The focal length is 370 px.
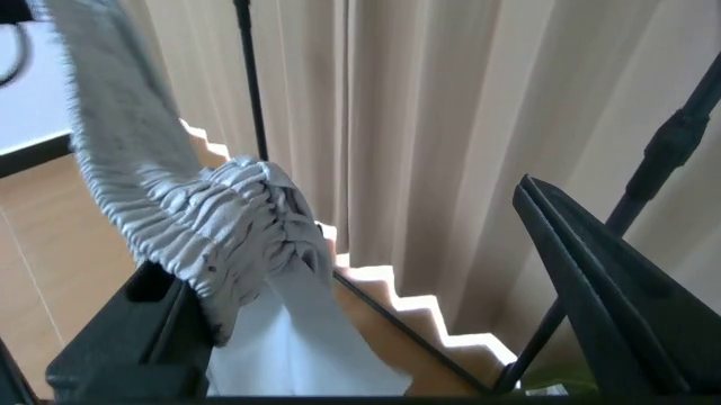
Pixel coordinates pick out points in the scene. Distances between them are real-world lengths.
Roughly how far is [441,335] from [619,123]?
0.697 m

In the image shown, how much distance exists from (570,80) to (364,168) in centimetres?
47.4

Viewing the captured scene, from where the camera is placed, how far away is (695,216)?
0.549 metres

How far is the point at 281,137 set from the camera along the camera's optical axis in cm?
112.1

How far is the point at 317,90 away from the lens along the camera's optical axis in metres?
0.850

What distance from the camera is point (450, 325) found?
103.1 centimetres

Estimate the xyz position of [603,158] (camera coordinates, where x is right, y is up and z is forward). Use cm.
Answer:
(39.4, 7.3, 59.3)

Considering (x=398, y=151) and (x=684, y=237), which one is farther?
(x=398, y=151)

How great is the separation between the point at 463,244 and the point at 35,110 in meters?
1.948

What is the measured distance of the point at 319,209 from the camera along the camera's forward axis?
3.726 ft

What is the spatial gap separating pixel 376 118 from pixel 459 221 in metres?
0.307

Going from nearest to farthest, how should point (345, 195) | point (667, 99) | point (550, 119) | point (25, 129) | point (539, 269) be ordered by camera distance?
point (667, 99) → point (550, 119) → point (539, 269) → point (345, 195) → point (25, 129)

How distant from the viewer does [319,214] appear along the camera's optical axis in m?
1.151

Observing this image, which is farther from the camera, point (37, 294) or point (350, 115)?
point (37, 294)

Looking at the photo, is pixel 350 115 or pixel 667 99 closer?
pixel 667 99

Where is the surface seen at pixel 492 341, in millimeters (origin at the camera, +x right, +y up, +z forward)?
(373, -388, 1027)

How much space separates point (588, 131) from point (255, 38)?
76.1 cm

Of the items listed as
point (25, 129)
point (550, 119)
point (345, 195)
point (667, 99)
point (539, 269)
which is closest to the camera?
point (667, 99)

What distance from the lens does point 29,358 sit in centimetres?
100.3

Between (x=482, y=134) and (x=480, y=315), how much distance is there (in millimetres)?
552

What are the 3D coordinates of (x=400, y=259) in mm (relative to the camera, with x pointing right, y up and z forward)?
(118, -162, 1057)

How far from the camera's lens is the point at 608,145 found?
22.68 inches

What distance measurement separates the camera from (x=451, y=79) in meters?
0.668
